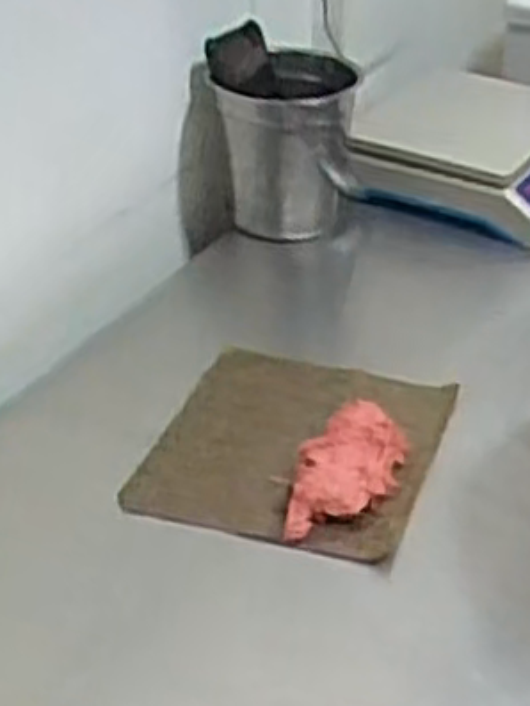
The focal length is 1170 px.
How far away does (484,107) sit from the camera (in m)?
1.180

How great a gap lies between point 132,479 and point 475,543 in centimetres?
23.1

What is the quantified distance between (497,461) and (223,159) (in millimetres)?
399

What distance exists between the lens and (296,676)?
63.4 cm

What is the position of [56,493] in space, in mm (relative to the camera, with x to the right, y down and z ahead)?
(-136, 92, 759)

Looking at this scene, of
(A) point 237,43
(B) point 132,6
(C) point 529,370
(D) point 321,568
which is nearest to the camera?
(D) point 321,568

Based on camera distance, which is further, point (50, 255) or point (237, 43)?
point (237, 43)

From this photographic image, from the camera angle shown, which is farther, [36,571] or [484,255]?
[484,255]

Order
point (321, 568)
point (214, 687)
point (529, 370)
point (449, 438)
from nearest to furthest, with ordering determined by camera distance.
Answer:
point (214, 687), point (321, 568), point (449, 438), point (529, 370)

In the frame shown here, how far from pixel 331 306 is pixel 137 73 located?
0.248m

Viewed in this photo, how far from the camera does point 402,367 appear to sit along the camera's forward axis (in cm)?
89.2

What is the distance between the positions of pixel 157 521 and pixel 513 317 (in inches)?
14.00

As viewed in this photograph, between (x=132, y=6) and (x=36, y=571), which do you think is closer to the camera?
(x=36, y=571)

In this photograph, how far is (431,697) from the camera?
0.619m

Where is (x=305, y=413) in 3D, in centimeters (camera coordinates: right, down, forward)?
(2.9, 4.3, 82.8)

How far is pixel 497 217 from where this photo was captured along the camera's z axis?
3.529 ft

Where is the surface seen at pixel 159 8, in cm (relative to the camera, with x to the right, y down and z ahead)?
(-8.5, -27.9, 99.5)

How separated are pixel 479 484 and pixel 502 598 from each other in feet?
0.304

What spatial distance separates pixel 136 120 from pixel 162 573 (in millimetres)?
445

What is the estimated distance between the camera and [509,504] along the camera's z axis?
2.416 ft

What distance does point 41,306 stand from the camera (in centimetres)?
94.8

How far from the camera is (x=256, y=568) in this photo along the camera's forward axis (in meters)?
0.706

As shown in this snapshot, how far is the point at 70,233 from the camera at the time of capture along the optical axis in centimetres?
96.4
